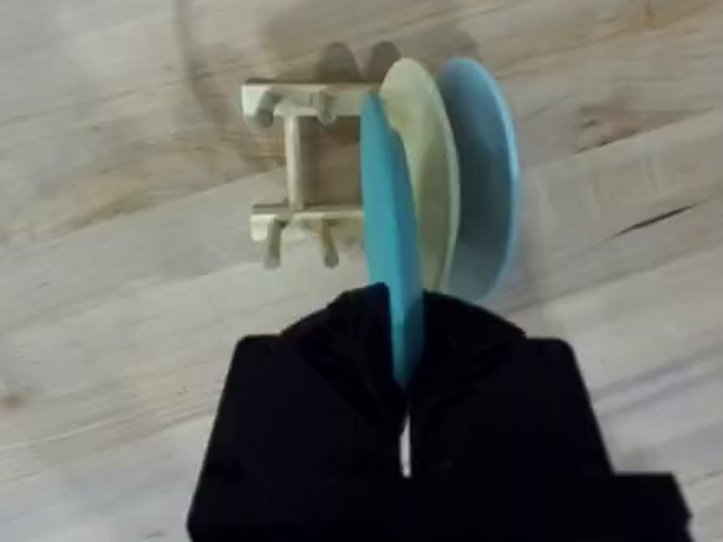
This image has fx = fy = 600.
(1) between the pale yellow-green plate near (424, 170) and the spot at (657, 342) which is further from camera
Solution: The spot at (657, 342) sits farther back.
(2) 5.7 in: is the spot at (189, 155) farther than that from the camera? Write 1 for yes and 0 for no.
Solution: 1
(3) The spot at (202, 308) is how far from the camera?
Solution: 14.0 in or so.
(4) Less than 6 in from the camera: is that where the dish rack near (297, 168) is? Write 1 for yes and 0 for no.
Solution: 0
